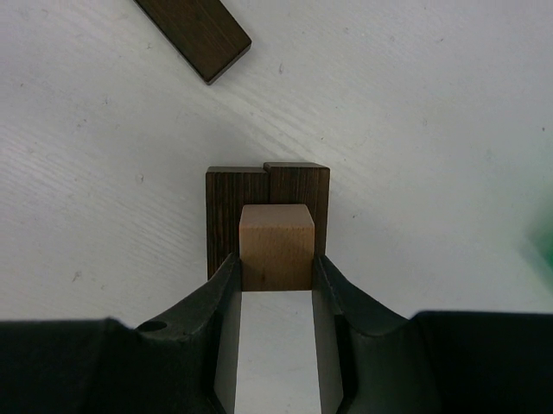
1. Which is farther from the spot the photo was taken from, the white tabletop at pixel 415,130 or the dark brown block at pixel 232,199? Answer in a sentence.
When the white tabletop at pixel 415,130 and the dark brown block at pixel 232,199 are compared by camera distance, the farther is the white tabletop.
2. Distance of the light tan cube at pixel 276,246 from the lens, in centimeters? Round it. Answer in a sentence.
From the lens, the light tan cube at pixel 276,246 is about 13 cm away.
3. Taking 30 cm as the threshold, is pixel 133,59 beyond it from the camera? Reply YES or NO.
NO
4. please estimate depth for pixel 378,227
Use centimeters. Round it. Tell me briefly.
The camera sees pixel 378,227 at a depth of 21 cm.
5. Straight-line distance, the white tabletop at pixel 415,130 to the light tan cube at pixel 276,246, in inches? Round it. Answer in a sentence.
From the white tabletop at pixel 415,130 to the light tan cube at pixel 276,246 it is 5 in.
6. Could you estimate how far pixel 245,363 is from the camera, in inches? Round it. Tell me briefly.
From the lens, pixel 245,363 is about 8 in away.
